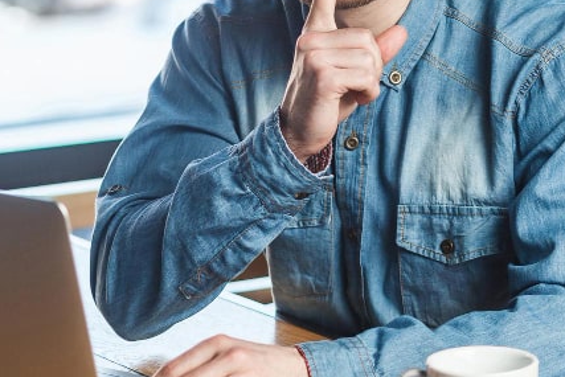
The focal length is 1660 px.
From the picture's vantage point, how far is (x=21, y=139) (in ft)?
10.00

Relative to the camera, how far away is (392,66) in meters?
1.81

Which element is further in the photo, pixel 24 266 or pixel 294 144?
pixel 294 144

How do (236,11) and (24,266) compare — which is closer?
(24,266)

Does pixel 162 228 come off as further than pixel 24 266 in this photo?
Yes

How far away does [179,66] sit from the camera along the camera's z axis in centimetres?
192

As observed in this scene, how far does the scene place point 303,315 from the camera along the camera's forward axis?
6.20ft

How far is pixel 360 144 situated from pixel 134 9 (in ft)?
4.36

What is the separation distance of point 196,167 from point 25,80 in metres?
1.46

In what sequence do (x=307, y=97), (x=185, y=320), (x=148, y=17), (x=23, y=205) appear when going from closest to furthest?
1. (x=23, y=205)
2. (x=307, y=97)
3. (x=185, y=320)
4. (x=148, y=17)

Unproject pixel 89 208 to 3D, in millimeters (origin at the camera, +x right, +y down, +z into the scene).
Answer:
(-294, 30, 2527)

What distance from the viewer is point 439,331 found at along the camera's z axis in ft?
5.05

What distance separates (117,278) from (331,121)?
1.10 feet

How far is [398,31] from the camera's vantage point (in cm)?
161

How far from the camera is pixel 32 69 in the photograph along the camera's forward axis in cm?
302

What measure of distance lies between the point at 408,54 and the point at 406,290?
257 millimetres

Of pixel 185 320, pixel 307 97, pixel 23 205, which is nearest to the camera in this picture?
pixel 23 205

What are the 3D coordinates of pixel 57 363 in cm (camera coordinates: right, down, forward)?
(-17, 13, 125)

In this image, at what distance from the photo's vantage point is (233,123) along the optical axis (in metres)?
1.89

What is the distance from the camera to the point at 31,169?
301cm

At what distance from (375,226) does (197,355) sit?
0.44 m

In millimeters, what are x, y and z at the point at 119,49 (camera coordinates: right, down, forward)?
(-304, -260, 3092)

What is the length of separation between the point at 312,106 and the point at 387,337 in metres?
0.22
